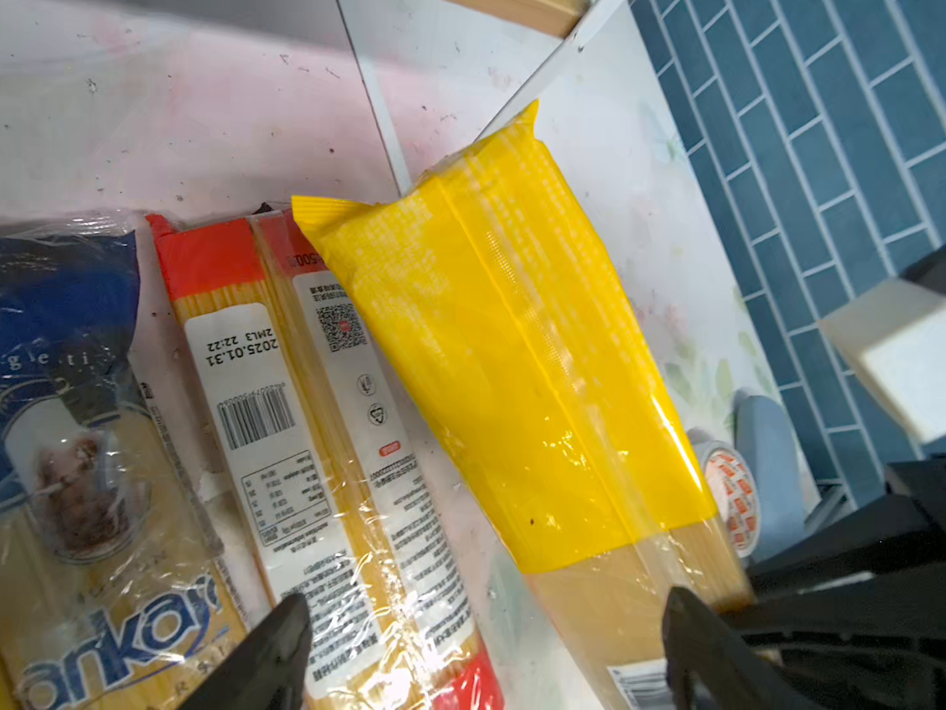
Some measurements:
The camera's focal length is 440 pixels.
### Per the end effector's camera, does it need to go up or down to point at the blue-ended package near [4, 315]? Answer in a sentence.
As shown by the wrist cam, the gripper reaches the blue-ended package near [4, 315] in aim by moving up.

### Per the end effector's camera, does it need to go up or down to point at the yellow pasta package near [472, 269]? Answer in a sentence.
As shown by the wrist cam, the gripper reaches the yellow pasta package near [472, 269] in aim by moving up.

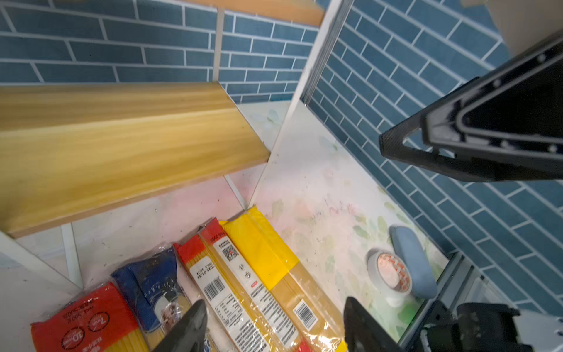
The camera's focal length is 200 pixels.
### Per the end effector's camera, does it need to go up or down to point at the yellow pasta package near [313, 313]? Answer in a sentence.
As shown by the wrist cam, the gripper reaches the yellow pasta package near [313, 313] in aim by moving down.

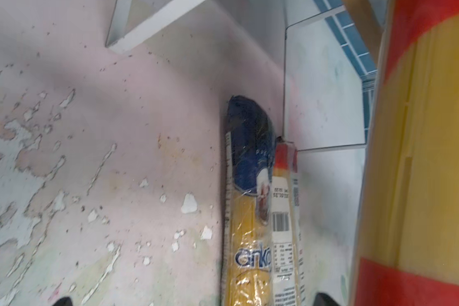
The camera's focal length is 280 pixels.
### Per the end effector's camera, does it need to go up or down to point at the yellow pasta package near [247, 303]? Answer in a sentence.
As shown by the wrist cam, the gripper reaches the yellow pasta package near [247, 303] in aim by moving down.

